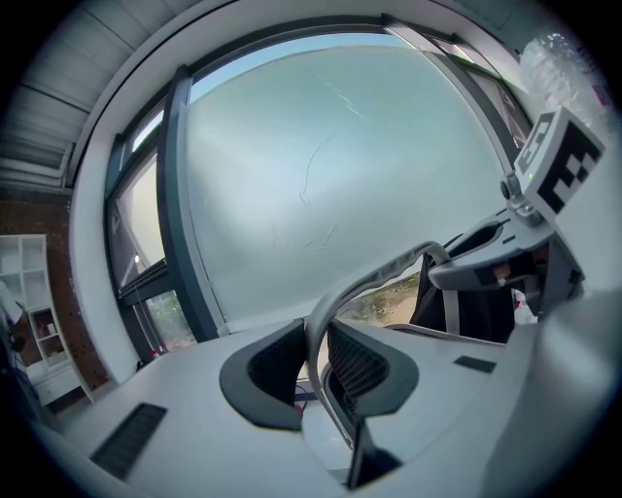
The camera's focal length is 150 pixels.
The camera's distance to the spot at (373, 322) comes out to 482 millimetres.
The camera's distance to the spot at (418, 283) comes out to 451 millimetres.
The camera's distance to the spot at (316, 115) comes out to 447 millimetres.
